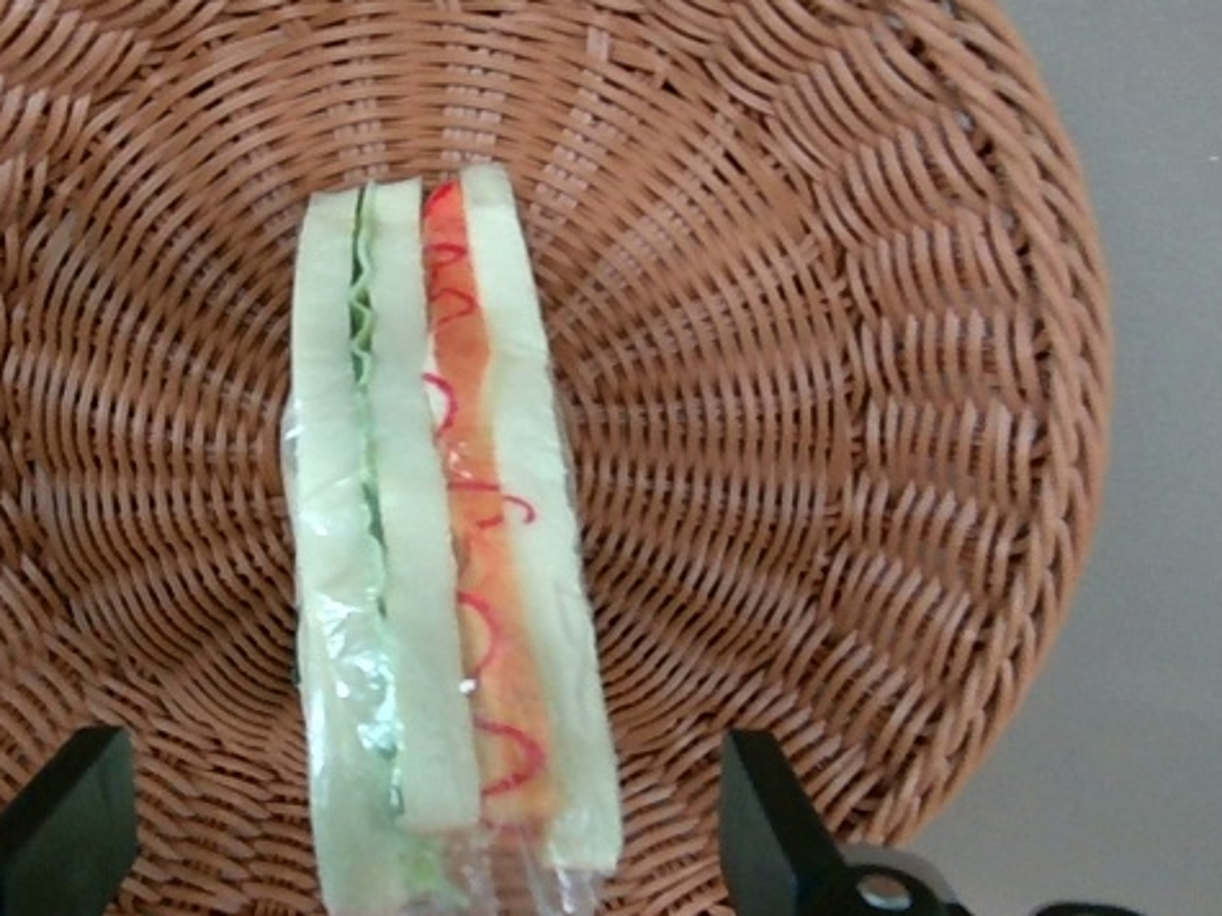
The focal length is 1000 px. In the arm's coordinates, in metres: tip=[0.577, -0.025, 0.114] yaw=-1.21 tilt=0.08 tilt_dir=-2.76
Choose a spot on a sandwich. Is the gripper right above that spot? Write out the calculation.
Sandwich: at (438, 593)
Spot straight below the gripper: (434, 744)
Gap right in the picture ~ 0.000 m
Gap up in the picture ~ 0.023 m
Picture right, in the arm's axes = (cos(yaw), sin(yaw)) = (cos(-1.21), sin(-1.21)) = (0.353, -0.936)
Picture up, in the arm's axes = (-sin(yaw), cos(yaw)) = (0.936, 0.353)
Move = gap right * picture right + gap up * picture up = 0.000 * (0.353, -0.936) + 0.023 * (0.936, 0.353) = (0.022, 0.008) m
Goal = tip + move = (0.577, -0.025) + (0.022, 0.008) = (0.599, -0.017) m
Distance to move = sqrt(0.022**2 + 0.008**2) = 0.023 m
Lined up (within 0.02 m)? 0.023 >= 0.02, so no
